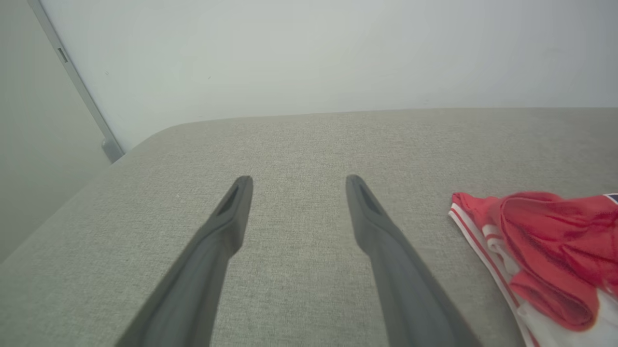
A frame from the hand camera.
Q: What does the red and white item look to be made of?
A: Some kind of fabric
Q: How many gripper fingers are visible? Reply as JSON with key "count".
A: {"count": 2}
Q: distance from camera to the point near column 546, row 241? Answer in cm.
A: 15.2 centimeters
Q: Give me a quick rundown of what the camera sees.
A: Two dark gripper fingers reach in from the bottom over a mostly empty grey surface. A crumpled red and white cloth-like item lies at the right edge, partly cut off. Behind the surface is a plain pale wall, with another pale panel on the left.
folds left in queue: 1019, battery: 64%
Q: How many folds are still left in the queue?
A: 1019 folds
